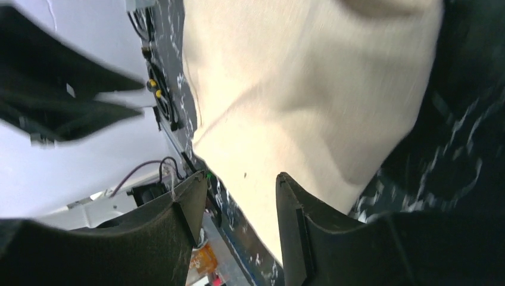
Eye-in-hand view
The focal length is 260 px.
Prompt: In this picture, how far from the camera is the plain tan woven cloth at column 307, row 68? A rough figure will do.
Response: Looks like 151 mm.

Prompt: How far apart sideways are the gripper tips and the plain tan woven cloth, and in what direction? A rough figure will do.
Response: Approximately 40 mm to the right.

